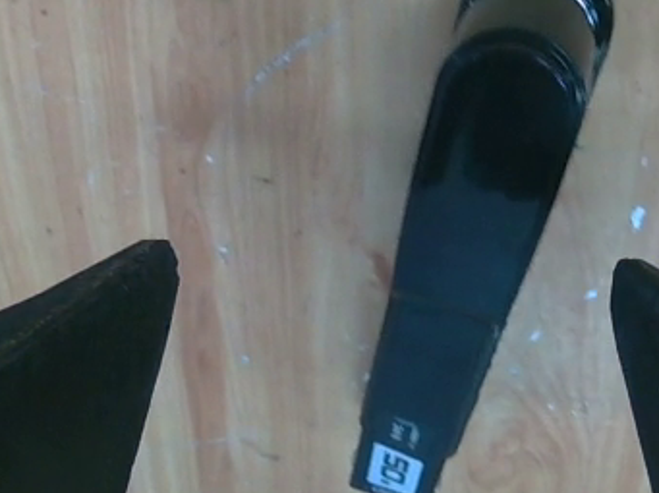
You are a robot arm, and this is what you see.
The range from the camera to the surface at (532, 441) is 0.235 m.
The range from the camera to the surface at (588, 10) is 0.162 m.
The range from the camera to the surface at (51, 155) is 0.235 m.
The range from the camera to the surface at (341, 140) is 0.206 m.
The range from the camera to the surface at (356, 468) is 0.211 m.
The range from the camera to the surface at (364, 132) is 0.203 m.
